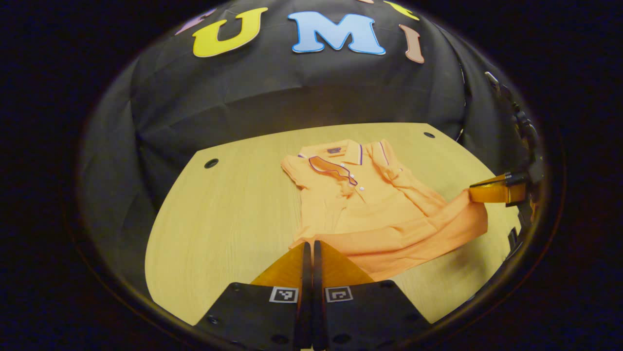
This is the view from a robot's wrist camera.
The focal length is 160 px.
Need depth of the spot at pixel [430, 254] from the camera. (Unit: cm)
It's 17.2 cm away.
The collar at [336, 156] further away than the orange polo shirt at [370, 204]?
Yes.
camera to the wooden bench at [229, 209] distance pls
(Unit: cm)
About 31.1 cm from the camera.
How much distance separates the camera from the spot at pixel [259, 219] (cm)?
Estimated at 28.9 cm.
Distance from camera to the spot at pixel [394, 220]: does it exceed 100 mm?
Yes.
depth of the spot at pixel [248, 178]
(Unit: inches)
The depth is 15.5 in.
